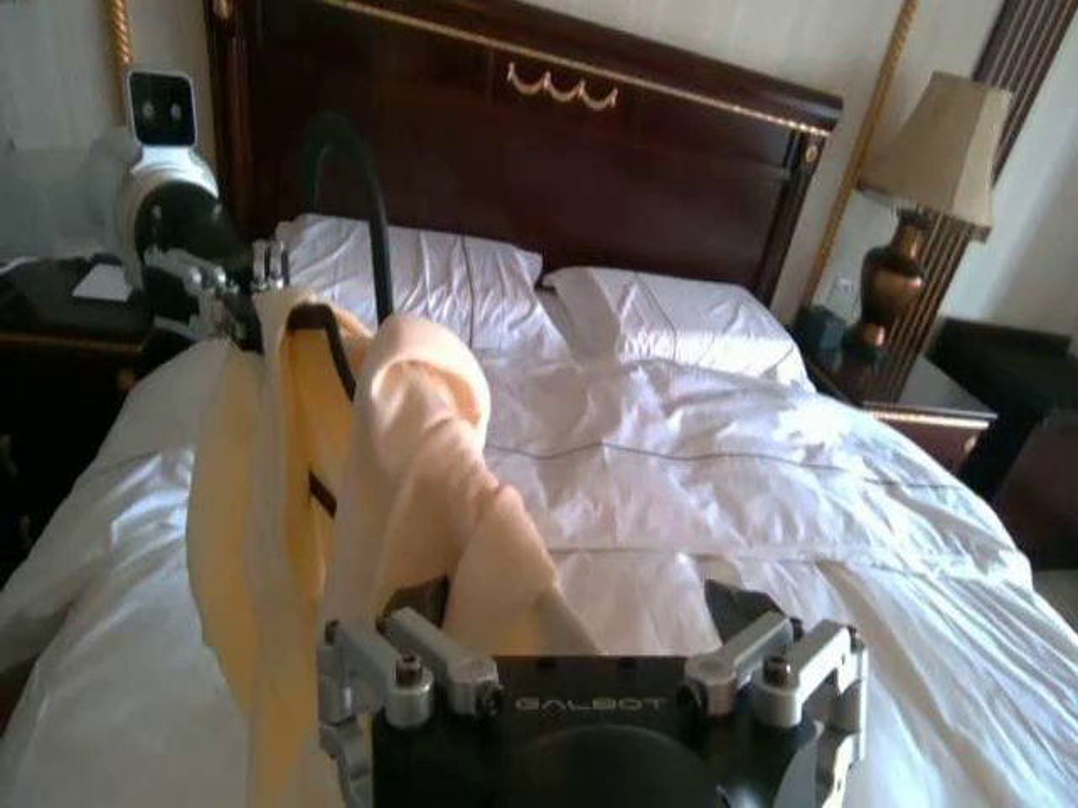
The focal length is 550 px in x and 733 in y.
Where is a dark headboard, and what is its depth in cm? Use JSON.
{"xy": [671, 167], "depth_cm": 182.2}
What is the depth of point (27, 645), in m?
0.822
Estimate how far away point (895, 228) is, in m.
2.177
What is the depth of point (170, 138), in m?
0.429
